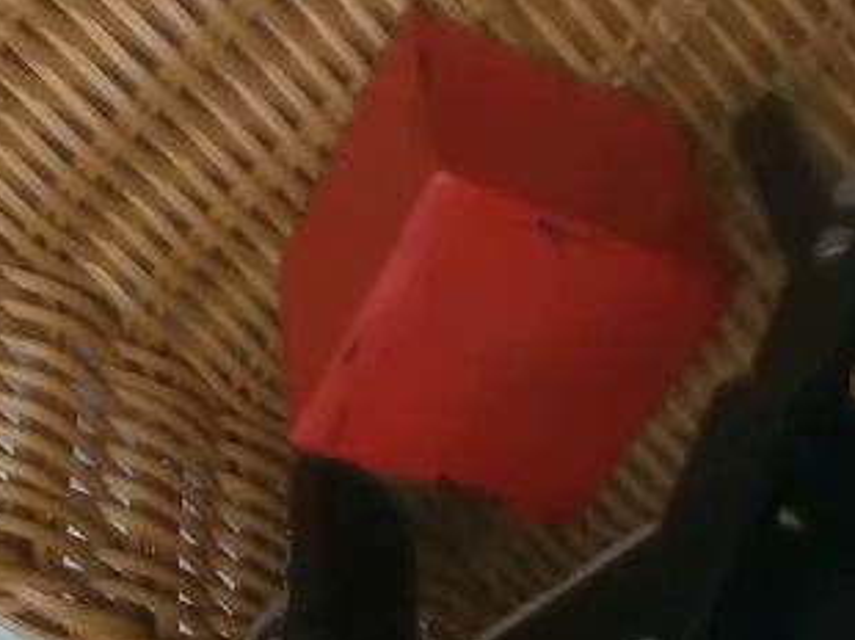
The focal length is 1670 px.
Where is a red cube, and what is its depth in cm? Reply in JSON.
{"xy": [503, 268], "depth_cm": 23.3}
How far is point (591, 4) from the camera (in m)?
0.265
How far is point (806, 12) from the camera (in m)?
0.269
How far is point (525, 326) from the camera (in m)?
0.240
